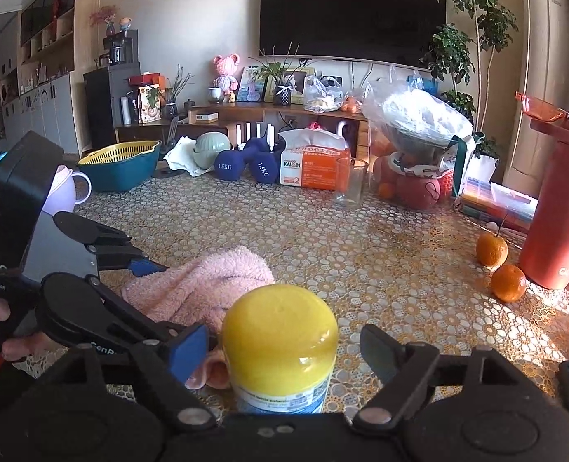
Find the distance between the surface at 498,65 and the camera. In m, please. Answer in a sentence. The camera sees the surface at 498,65 at a depth of 1.24 m.
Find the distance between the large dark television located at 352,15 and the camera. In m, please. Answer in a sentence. The camera sees the large dark television located at 352,15 at a depth of 1.50 m.
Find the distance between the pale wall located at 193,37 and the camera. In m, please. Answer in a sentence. The camera sees the pale wall located at 193,37 at a depth of 2.03 m.
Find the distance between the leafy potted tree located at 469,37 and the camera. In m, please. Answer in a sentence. The camera sees the leafy potted tree located at 469,37 at a depth of 1.25 m.
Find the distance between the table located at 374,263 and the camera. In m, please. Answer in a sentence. The camera sees the table located at 374,263 at a depth of 0.38 m.
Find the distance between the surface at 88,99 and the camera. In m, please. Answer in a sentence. The camera sees the surface at 88,99 at a depth of 2.27 m.
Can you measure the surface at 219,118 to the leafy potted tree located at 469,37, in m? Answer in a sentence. The distance of the surface at 219,118 from the leafy potted tree located at 469,37 is about 1.73 m.
